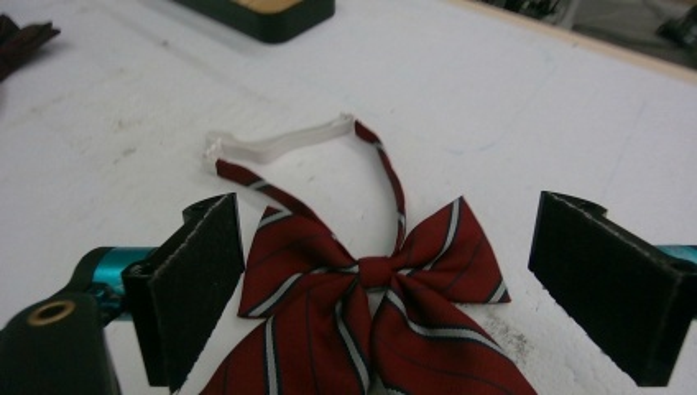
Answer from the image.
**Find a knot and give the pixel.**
(375, 272)

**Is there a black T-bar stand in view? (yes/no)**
no

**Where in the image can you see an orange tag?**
no orange tag visible

